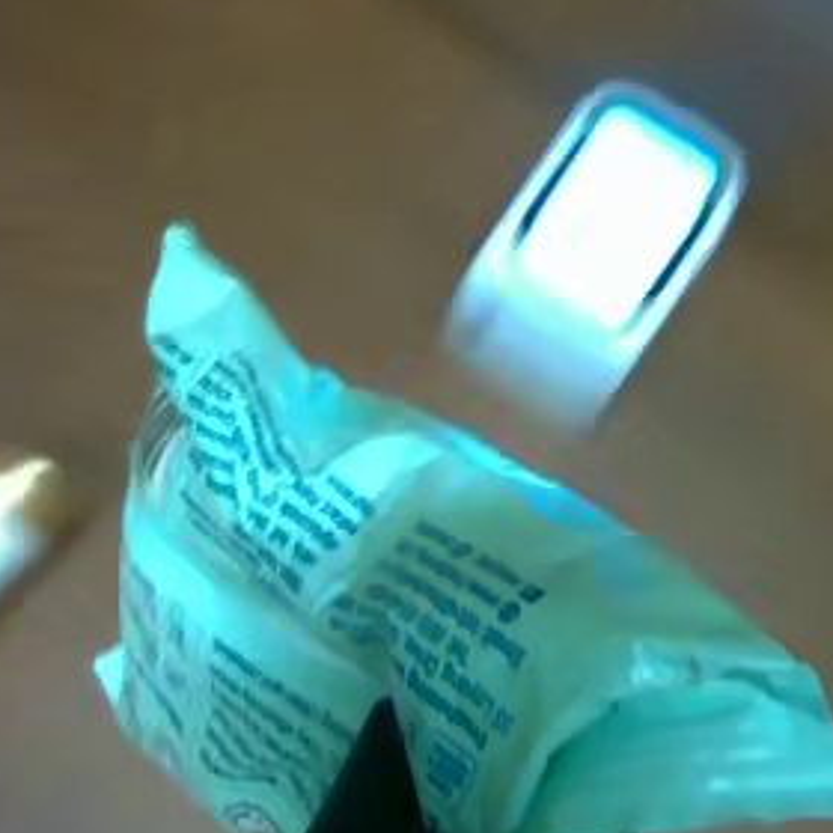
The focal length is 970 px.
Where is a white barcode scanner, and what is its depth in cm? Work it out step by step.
Position in the image: (614, 221)
Edge pixels: (500, 391), (688, 113)
Size in the image = √((688 − 500)² + (391 − 113)²) = 336 px
Actual size ≈ 16.2 cm
Distance = focal length × actual size ÷ size in the image = 970 × 16.2 ÷ 336 = 46.8 cm
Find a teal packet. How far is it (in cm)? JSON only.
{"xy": [364, 566], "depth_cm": 9.3}
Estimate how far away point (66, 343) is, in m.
0.47
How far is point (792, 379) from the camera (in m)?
0.51
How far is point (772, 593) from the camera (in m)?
0.46
